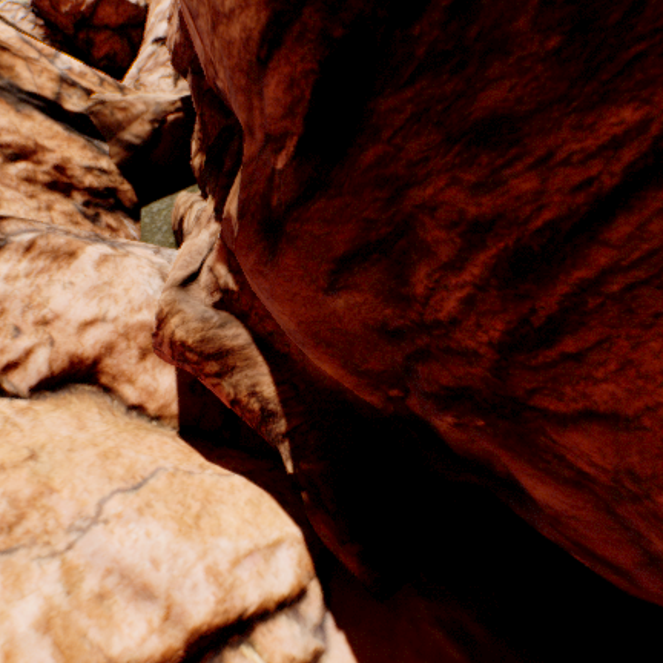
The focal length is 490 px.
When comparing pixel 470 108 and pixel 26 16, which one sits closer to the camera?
pixel 470 108

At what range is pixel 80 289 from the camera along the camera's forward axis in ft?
37.4

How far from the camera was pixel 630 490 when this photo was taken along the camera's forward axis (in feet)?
11.2

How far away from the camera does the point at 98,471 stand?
8.24 m

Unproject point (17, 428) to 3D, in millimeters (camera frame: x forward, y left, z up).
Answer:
(9155, 6036, -1869)

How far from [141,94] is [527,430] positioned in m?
21.1

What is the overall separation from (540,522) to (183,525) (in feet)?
16.9

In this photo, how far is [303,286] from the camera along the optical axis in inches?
214

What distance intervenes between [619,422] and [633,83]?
2.10 metres

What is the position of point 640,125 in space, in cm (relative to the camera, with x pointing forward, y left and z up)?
(299, -182, 122)

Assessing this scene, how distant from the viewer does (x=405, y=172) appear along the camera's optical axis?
168 inches

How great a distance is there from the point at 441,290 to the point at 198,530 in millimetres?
5535

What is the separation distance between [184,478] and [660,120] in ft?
25.8

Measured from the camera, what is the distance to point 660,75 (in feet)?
9.46

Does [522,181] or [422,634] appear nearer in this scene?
[522,181]

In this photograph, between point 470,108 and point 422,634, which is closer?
point 470,108

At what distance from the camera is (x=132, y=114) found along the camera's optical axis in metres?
18.7

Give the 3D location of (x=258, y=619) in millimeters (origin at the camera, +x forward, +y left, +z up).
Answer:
(6664, 1005, -3906)

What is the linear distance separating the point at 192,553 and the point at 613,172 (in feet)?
22.8

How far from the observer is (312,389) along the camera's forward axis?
24.1ft

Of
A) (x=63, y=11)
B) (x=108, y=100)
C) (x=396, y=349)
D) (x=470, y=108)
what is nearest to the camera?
(x=470, y=108)

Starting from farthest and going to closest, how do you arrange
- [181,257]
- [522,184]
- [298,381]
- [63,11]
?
[63,11] > [181,257] > [298,381] > [522,184]

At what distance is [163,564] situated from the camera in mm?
6945
